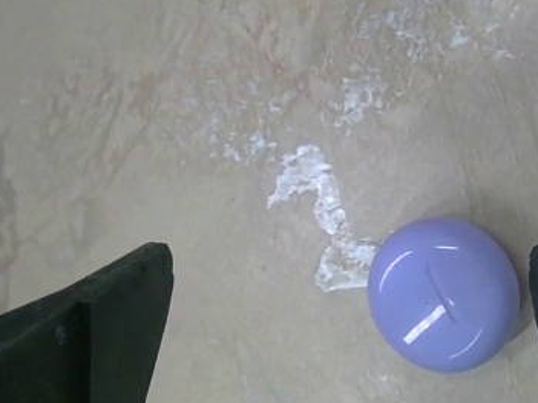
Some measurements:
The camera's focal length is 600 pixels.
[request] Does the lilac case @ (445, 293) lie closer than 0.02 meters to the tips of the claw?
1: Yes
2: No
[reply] 2
